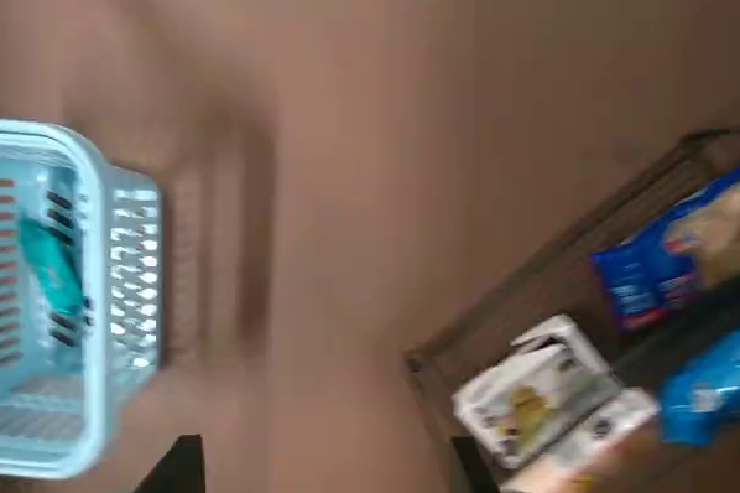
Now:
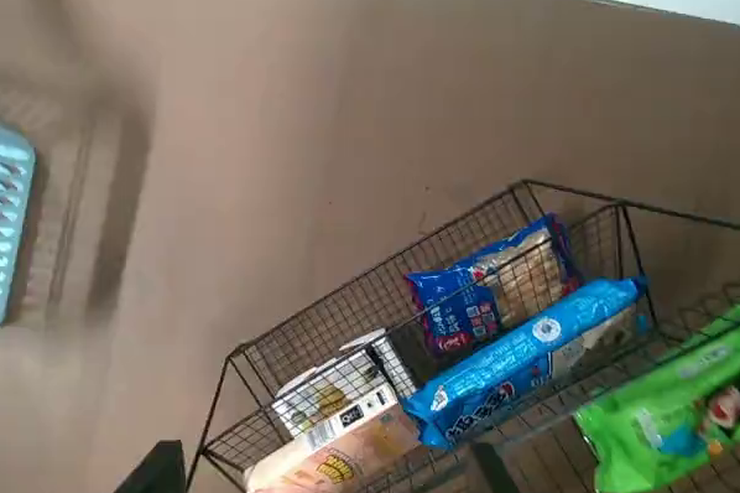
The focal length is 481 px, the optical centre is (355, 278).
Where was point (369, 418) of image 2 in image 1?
[622, 429]
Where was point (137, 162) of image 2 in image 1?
[266, 181]
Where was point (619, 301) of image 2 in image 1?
out of view
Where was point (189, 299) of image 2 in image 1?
[344, 316]
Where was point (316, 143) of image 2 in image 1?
[457, 126]
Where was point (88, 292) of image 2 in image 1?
[237, 326]
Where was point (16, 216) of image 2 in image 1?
[155, 260]
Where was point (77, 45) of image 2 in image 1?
[181, 66]
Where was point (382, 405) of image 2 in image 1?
[635, 414]
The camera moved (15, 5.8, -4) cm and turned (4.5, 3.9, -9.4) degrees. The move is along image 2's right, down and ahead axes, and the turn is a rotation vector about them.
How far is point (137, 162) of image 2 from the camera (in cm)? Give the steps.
Match in image 1: (266, 181)
Lens distortion: small
Corrected for the turn = (266, 181) rotated by (-4.5, -3.9, 9.4) degrees = (247, 203)
Parallax in x = 247 - 137 = 110 px
Pixels from centre = 247 - 355 = -108 px
Depth = (focal length · move right - pixels from centre · move ahead) / parallax = (481 · 15 - (-108) · (-4)) / 110 = (7215 - 432) / 110 = 6783 / 110 = 61.7 cm
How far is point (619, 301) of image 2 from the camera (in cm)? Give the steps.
Match in image 1: out of view, so can't triangulate
Depth by eye ≈ 39.8 cm
